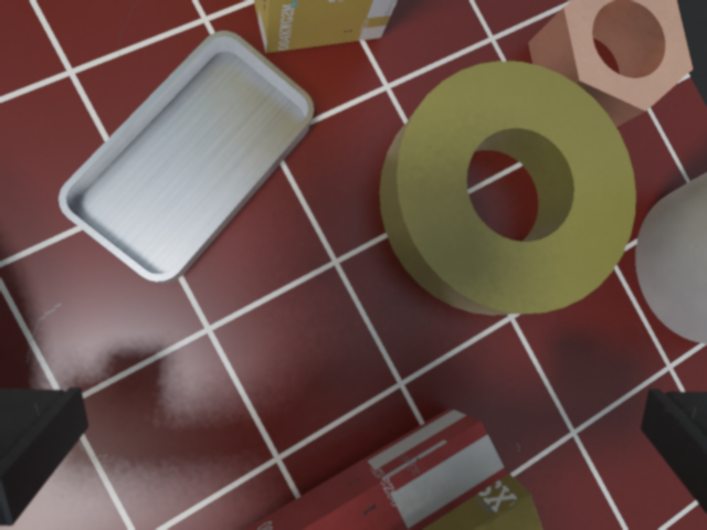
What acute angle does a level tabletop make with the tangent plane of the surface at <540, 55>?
90 deg
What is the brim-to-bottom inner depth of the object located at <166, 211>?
0.008 m
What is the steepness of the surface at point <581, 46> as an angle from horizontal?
0 deg
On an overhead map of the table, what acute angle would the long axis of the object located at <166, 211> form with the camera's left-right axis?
52 deg
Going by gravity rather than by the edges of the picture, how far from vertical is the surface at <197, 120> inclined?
90 deg
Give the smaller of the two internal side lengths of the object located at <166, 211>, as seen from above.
0.032 m
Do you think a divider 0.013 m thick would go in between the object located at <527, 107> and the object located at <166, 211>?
Yes
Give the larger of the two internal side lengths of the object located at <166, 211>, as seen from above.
0.063 m
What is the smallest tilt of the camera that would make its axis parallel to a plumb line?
13 deg
